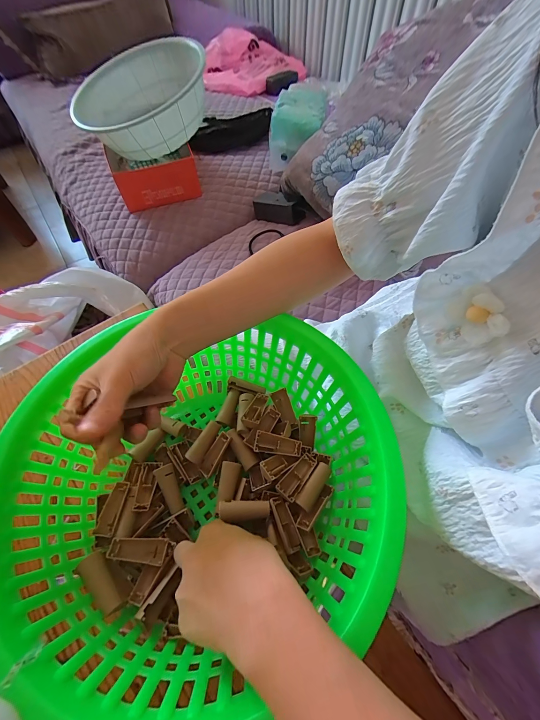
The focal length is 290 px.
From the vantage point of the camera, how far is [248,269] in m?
0.28

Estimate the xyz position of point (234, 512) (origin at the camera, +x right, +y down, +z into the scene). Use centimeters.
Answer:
(-3.5, 15.1, 28.7)

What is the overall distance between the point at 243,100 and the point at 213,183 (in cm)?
66.3

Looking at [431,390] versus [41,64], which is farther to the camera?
[41,64]

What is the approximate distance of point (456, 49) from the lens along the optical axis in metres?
0.51

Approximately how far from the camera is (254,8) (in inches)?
68.51

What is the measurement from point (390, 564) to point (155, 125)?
2.708 ft

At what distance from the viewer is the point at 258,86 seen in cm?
119.4

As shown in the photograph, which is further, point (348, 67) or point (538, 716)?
point (348, 67)

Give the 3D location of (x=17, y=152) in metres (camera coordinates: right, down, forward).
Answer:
(-1.402, -1.152, 1.609)

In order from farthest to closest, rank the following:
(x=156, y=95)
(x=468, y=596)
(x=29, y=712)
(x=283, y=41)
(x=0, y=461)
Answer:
(x=283, y=41) → (x=156, y=95) → (x=468, y=596) → (x=0, y=461) → (x=29, y=712)

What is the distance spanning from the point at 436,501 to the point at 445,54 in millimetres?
744

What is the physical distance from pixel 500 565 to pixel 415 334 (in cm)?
16.9

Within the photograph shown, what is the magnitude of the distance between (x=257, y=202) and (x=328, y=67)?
3.543ft

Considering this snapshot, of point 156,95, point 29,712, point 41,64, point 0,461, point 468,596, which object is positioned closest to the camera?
point 29,712

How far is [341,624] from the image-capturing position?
18.9 cm

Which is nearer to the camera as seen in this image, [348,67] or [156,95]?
[156,95]

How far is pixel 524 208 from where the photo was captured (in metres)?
0.14

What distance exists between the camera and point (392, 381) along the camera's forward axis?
1.062 ft

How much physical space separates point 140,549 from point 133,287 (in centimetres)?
58.2

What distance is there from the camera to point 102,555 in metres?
0.27

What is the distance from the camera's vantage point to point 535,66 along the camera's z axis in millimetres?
142

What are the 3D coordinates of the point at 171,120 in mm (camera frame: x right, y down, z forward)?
(-212, -517, 628)
